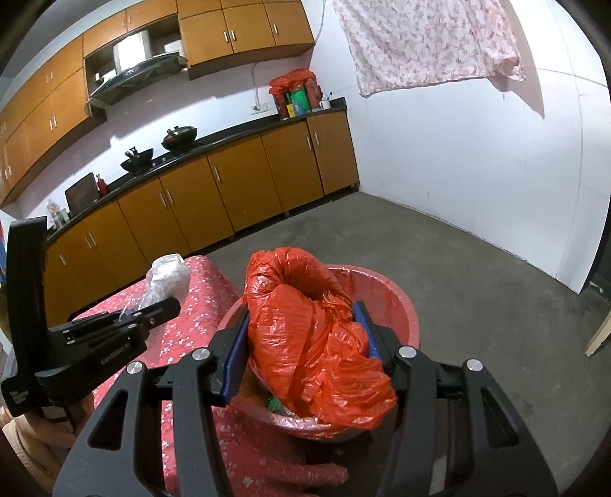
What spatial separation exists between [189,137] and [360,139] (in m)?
1.34

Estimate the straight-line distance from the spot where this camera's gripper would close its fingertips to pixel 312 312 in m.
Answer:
0.03

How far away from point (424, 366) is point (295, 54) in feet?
8.21

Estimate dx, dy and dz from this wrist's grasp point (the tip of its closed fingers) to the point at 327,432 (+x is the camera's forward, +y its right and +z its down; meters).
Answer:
(0.038, 0.019, 0.132)

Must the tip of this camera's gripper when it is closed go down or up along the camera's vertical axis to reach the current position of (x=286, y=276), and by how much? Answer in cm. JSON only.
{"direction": "up", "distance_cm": 2.2}

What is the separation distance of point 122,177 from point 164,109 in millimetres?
721

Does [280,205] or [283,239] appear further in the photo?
[280,205]

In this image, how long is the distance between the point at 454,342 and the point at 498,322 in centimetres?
21.3

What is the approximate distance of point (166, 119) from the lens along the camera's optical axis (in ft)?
5.20

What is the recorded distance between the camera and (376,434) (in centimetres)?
45.8

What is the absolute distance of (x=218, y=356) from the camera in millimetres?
75

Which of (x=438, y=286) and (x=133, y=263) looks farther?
(x=133, y=263)

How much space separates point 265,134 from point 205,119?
2.397 feet

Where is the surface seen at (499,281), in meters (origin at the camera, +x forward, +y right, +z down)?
(0.771, 0.859, 0.144)

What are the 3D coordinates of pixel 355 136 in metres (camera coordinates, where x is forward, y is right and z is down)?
(1.731, 0.407, -0.915)

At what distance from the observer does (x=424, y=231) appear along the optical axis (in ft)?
4.14

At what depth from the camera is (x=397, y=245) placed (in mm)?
1216

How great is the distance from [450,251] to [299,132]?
131.6cm

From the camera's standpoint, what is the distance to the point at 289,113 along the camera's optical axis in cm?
180.9

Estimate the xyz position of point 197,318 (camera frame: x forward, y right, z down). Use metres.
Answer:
(0.346, -0.177, 0.114)

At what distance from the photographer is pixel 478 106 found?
28.00 inches

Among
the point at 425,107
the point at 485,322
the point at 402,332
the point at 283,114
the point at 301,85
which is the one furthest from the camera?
the point at 283,114

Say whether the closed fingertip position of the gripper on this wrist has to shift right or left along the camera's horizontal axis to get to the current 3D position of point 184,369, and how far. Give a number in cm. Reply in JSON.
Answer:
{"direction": "left", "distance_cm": 4.1}

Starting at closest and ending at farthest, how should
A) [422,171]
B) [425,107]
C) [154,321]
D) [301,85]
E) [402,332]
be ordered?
[154,321] → [402,332] → [425,107] → [422,171] → [301,85]

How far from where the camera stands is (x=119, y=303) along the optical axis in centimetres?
44.5

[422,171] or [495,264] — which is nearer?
[495,264]

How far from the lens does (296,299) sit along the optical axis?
0.336ft
